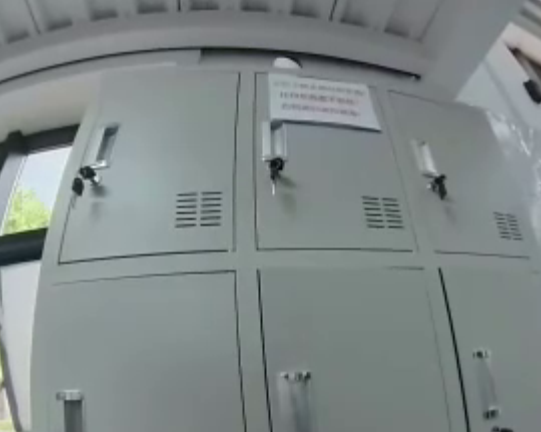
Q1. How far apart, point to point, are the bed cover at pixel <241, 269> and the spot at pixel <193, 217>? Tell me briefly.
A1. I don't see the bed cover anywhere in the frame.

